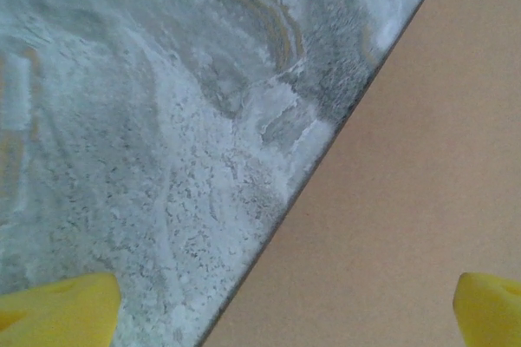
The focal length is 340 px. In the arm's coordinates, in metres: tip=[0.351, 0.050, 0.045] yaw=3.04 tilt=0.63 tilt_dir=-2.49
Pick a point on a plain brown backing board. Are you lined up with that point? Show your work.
Plain brown backing board: pixel (432, 187)
Spot straight below the gripper: (247, 262)
Error right in the picture ≈ 0.090 m
Error up in the picture ≈ 0.022 m
Picture right, in the arm's axes = (cos(yaw), sin(yaw)) = (cos(3.04), sin(3.04)) = (-0.995, 0.101)
Picture up, in the arm's axes = (-sin(yaw), cos(yaw)) = (-0.101, -0.995)
Move = error right × picture right + error up × picture up = 0.090 × (-0.995, 0.101) + 0.022 × (-0.101, -0.995) = (-0.092, -0.013) m
Goal = tip + move = (0.351, 0.050) + (-0.092, -0.013) = (0.259, 0.037) m
Length of the move = √((-0.092)² + (-0.013)²) = 0.093 m
Lined up (within 0.02 m)? 0.093 ≥ 0.02, so no
